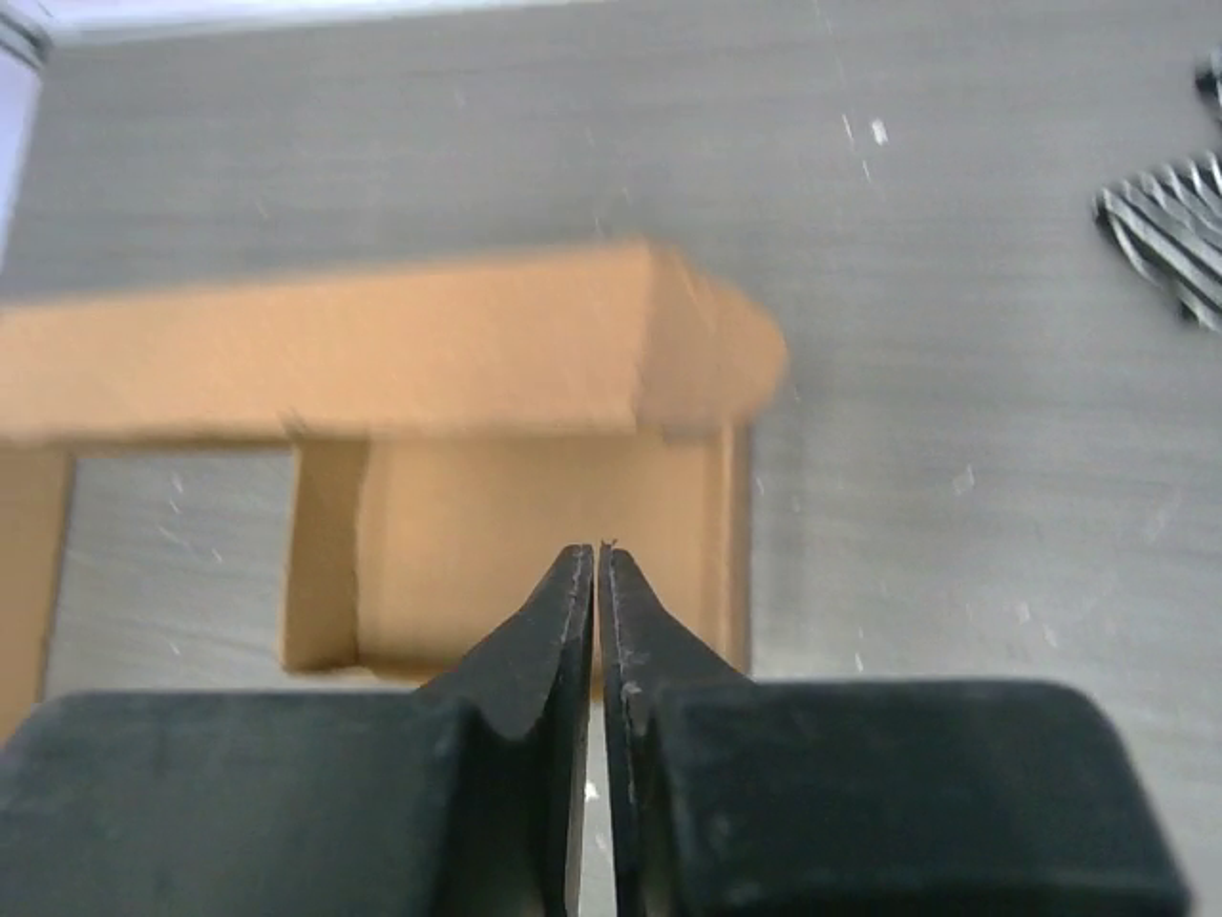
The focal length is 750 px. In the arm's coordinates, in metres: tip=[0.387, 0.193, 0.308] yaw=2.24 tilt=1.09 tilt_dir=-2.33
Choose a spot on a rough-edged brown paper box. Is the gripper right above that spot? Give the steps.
Rough-edged brown paper box: pixel (482, 415)
Spot straight below the gripper: (737, 596)
Offset right in the image ≈ -0.042 m
Offset up in the image ≈ 0.042 m
Image right, in the arm's axes = (cos(yaw), sin(yaw)) = (cos(2.24), sin(2.24)) = (-0.620, 0.784)
Image up, in the arm's axes = (-sin(yaw), cos(yaw)) = (-0.784, -0.620)
Move = offset right × image right + offset up × image up = -0.042 × (-0.620, 0.784) + 0.042 × (-0.784, -0.620) = (-0.007, -0.059) m
Target = tip + move = (0.387, 0.193) + (-0.007, -0.059) = (0.380, 0.134) m
Distance to move = √((-0.007)² + (-0.059)²) = 0.059 m
Lined up (within 0.02 m)? 0.059 ≥ 0.02, so no
